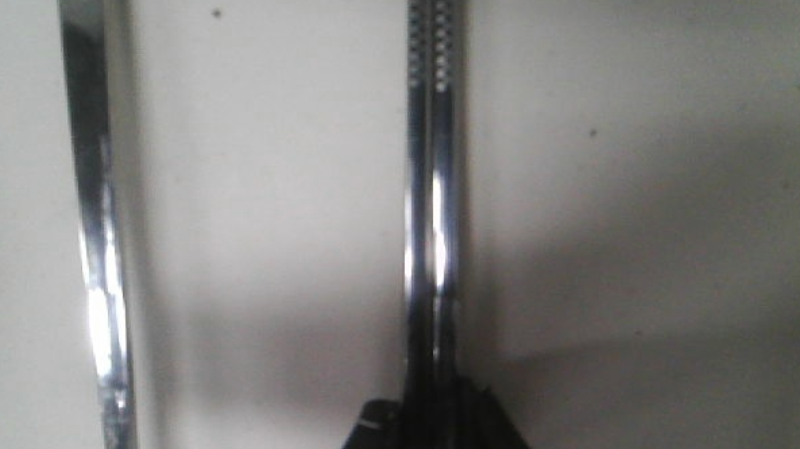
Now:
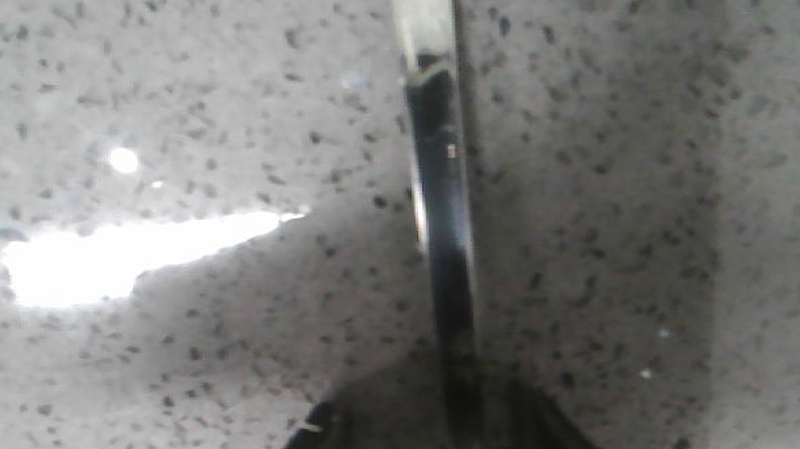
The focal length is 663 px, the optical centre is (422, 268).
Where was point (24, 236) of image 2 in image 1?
out of view
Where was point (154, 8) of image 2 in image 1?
out of view
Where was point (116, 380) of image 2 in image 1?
out of view
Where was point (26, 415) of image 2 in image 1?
out of view
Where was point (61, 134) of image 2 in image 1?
out of view
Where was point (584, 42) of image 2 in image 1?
out of view
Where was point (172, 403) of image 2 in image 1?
out of view
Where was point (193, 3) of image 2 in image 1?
out of view
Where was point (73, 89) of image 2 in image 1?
out of view
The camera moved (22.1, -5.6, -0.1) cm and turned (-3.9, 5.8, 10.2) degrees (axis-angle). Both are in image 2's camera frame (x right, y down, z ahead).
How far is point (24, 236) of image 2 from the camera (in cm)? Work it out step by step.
Match in image 1: out of view, so can't triangulate
Depth by eye ≈ 11.0 cm
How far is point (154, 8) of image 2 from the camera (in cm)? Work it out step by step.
Match in image 1: out of view, so can't triangulate
Depth by eye ≈ 10.0 cm
